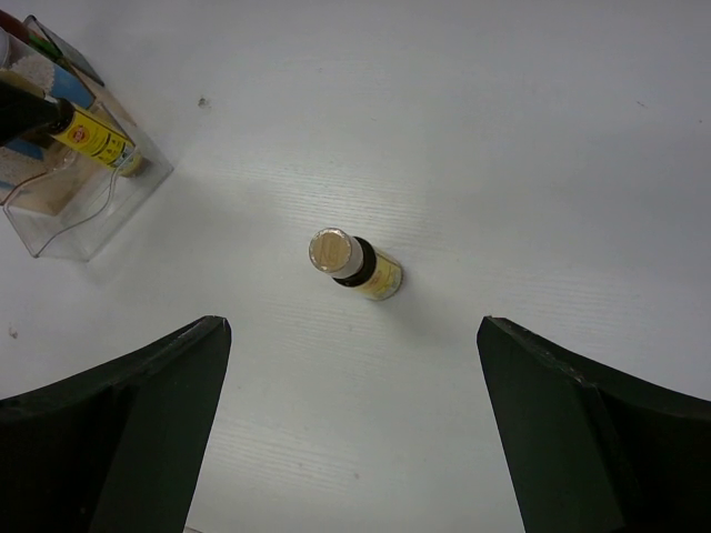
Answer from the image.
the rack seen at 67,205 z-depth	52.1 cm.
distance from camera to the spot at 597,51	38.4 cm.
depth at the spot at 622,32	38.1 cm.
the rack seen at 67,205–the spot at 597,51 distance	58.9 cm.
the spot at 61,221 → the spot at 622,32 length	62.2 cm.
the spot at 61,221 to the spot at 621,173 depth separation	15.6 cm.
